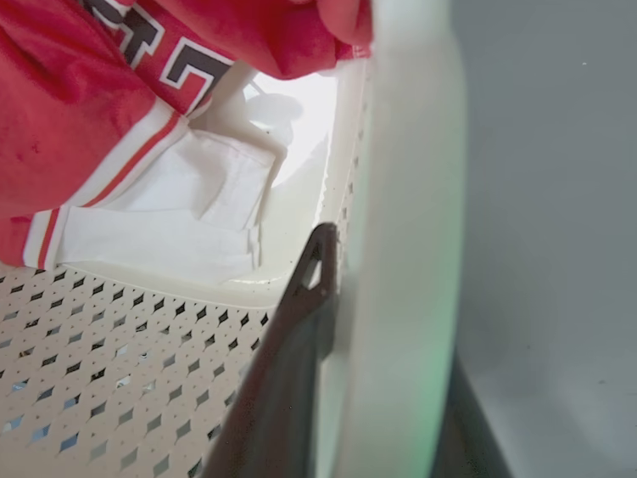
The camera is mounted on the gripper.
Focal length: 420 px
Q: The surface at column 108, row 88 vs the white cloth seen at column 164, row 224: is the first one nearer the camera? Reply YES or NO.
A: YES
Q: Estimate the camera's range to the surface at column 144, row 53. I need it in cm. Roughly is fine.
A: That's 20 centimetres.
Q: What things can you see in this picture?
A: There is a red garment with white trim, some white fabric, a white perforated basket, a blurry dark and pale gripper, and a plain grey surface.
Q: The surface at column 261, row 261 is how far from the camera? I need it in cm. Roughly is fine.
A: Estimated at 27 centimetres.
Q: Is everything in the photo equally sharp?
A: No, the gripper up close is blurry.
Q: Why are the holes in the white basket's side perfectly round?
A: They aren't round; the holes in the basket's side are diamond-shaped.
